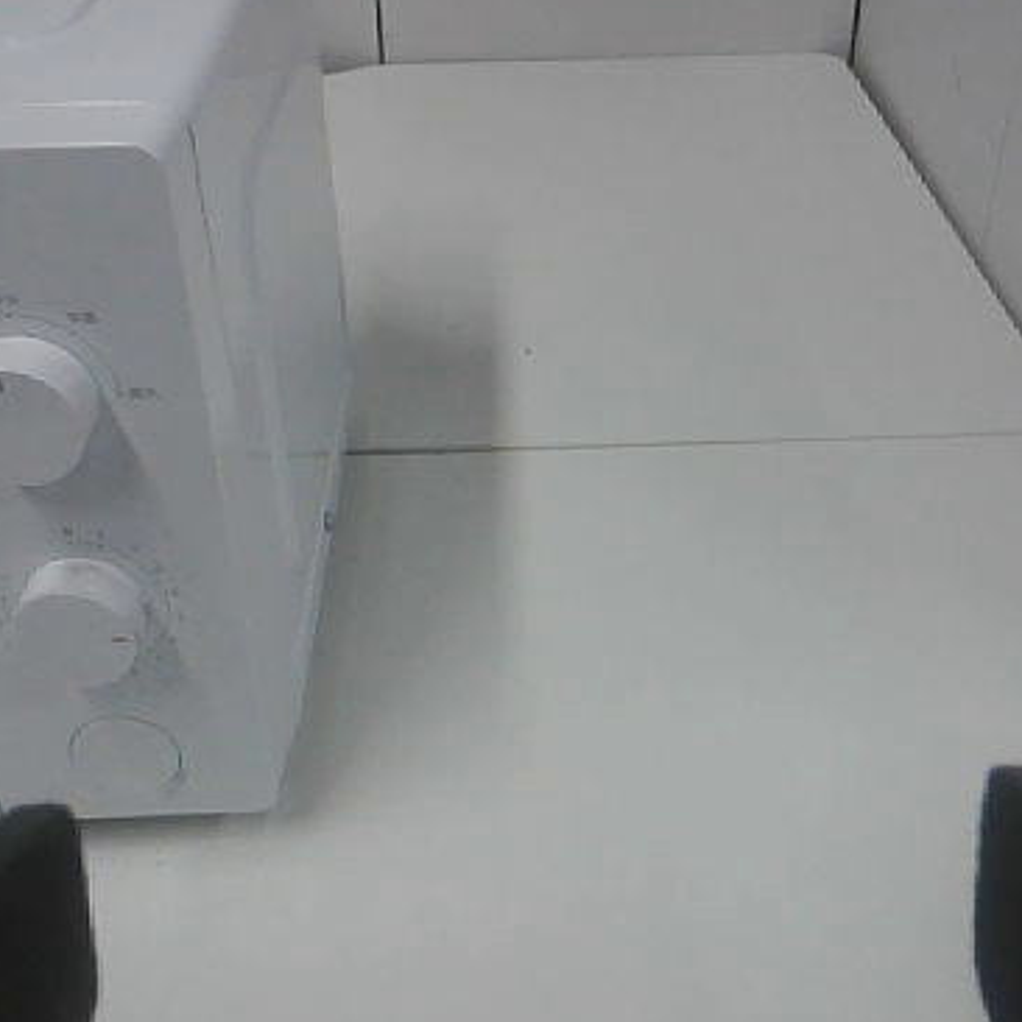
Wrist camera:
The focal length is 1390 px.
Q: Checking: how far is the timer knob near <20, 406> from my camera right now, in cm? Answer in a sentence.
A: The depth of the timer knob near <20, 406> is 36.1 cm.
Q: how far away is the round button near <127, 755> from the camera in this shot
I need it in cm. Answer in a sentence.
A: From the lens, the round button near <127, 755> is about 45.5 cm away.
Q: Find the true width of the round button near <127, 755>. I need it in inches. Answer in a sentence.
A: A gripper closing on the round button near <127, 755> needs an opening of about 1.4 in.
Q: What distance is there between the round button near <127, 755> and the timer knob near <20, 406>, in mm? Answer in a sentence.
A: The Euclidean distance from the round button near <127, 755> to the timer knob near <20, 406> measures 142 mm.
